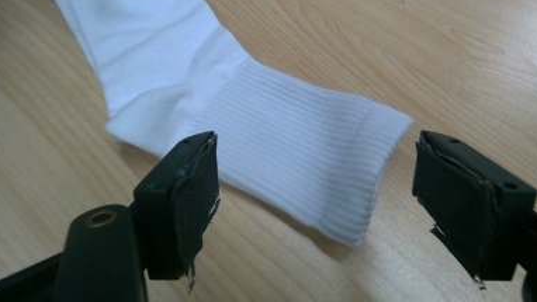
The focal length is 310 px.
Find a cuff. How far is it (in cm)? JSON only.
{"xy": [302, 155], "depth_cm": 15.6}
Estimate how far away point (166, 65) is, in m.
0.183
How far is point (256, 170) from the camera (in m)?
0.153
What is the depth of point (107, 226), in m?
0.062
